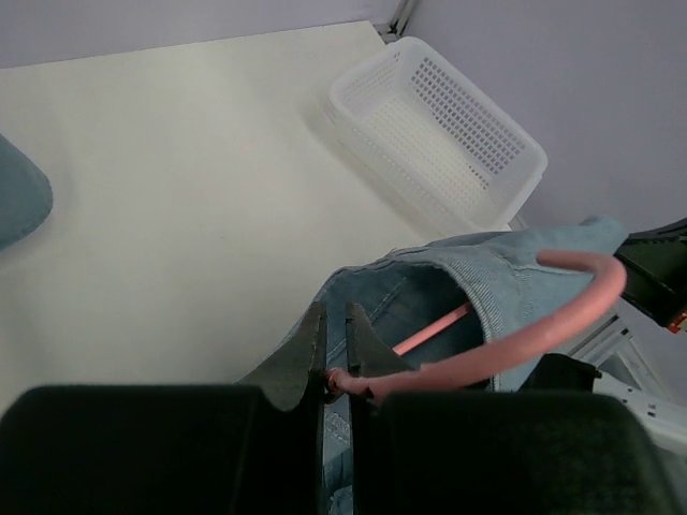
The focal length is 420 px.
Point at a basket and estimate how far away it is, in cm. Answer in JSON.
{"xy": [411, 115], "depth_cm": 82.9}
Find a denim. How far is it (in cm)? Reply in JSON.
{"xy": [25, 187], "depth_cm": 46.6}
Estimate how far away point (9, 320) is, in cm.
48.8
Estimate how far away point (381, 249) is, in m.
0.685
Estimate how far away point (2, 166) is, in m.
0.430
